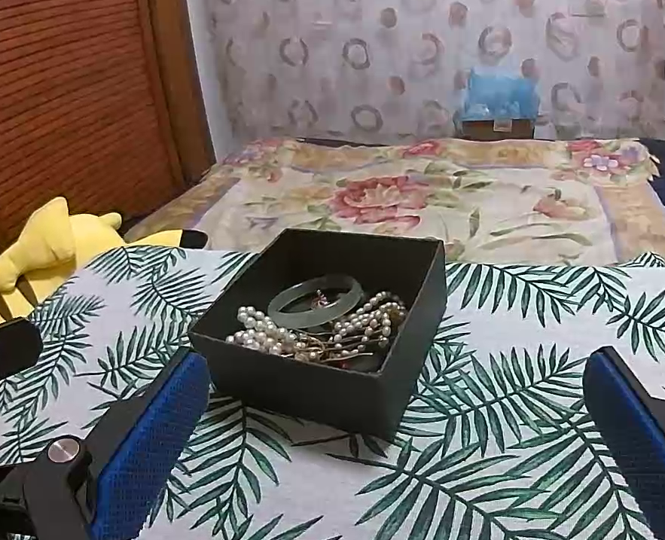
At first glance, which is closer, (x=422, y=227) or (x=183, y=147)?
(x=422, y=227)

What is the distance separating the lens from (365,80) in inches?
80.50

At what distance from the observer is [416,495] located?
220 millimetres

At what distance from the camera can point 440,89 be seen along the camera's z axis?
6.459 ft

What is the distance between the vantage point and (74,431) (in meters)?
0.292

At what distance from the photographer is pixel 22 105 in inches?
34.00

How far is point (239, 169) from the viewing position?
1438 mm

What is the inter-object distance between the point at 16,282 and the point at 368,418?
27.61 inches

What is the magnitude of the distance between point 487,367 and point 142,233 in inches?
38.80

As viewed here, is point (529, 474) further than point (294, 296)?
No

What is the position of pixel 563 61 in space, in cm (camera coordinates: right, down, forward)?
(99.6, -90.6, 169.6)

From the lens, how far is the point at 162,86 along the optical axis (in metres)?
1.337

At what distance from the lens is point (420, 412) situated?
0.873 feet

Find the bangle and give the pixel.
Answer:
(315, 302)

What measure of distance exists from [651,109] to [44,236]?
7.283 feet

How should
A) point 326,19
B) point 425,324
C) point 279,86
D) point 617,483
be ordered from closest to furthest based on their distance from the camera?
1. point 617,483
2. point 425,324
3. point 326,19
4. point 279,86

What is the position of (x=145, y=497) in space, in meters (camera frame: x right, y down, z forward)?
(-0.040, 0.048, 0.083)

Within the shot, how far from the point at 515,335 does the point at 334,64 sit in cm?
202.5
